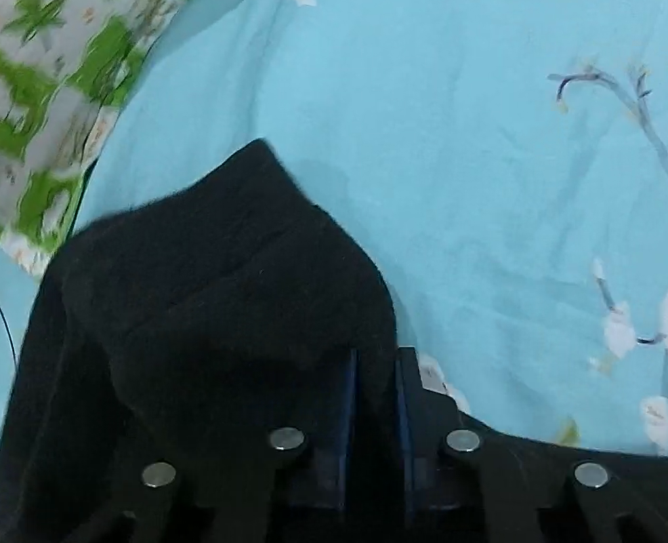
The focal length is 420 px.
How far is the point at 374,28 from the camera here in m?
0.159

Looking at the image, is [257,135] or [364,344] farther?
[257,135]

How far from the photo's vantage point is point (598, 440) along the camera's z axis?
12.6 centimetres

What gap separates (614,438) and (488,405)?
5.7 centimetres

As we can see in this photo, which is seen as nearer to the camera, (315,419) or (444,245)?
(315,419)

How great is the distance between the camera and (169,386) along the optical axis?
0.128 meters

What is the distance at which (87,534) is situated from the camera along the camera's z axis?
2.03 inches

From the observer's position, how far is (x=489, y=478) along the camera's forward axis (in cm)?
6.4

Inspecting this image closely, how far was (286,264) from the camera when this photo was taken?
0.456 feet

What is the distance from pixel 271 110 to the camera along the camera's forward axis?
6.16 inches

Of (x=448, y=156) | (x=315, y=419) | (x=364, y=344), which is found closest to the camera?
(x=315, y=419)

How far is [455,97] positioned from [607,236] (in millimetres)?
82

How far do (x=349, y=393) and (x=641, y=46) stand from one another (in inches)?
8.29

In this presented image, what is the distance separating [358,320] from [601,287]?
0.094m

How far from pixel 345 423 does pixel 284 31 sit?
160mm

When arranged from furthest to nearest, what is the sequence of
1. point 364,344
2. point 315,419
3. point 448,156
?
point 448,156, point 364,344, point 315,419

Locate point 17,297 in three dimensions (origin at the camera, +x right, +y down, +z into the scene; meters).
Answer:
(-0.146, 0.014, 0.152)

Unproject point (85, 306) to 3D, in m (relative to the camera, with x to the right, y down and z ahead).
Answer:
(-0.090, 0.013, 0.132)

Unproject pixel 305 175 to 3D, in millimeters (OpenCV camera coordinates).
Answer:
(-11, -35, 151)

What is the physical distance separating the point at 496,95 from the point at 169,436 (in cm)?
17.6

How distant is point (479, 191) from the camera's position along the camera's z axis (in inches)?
5.70

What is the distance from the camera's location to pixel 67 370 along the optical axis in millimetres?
133

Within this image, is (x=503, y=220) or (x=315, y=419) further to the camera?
(x=503, y=220)
